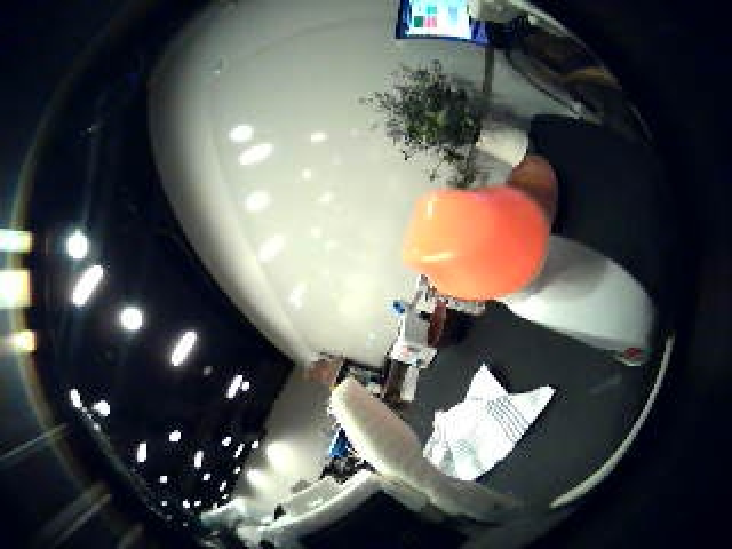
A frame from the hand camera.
- How far from the camera would you say the spot at x=369, y=257 is? [metres] Return JSON.
- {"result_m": 0.89}
- For this image, determine the depth of the spot at x=264, y=351. [metres] Return JSON.
- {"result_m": 4.48}
- I need to know which is nearer the camera, the spot at x=298, y=239 or the spot at x=271, y=179. Return JSON.
- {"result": "spot at x=271, y=179"}
- Tell me how far into the scene the spot at x=268, y=316 sits, measured from the camera. [metres] Return JSON.
- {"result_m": 2.53}
- Could you estimate how far the spot at x=273, y=401 is from the camera? [metres] Return JSON.
- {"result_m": 4.86}
- Camera-to-spot at x=321, y=392 range? [metres] Return JSON.
- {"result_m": 5.21}
- I'd like to know the distance between the spot at x=271, y=179 and the spot at x=321, y=392. [metres] Return JSON.
- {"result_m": 6.58}
